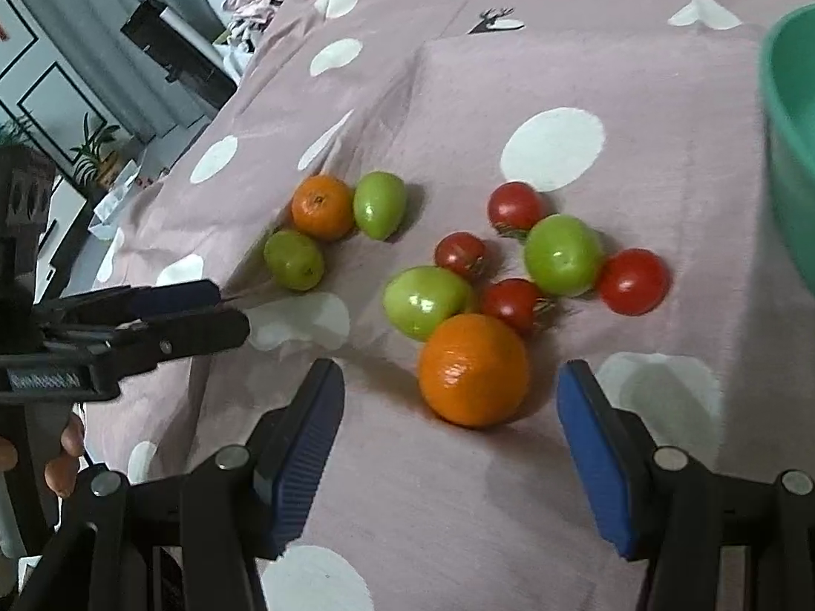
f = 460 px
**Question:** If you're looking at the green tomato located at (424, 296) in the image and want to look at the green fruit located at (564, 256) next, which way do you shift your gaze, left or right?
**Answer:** right

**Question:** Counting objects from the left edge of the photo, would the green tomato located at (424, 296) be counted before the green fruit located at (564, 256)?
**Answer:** yes

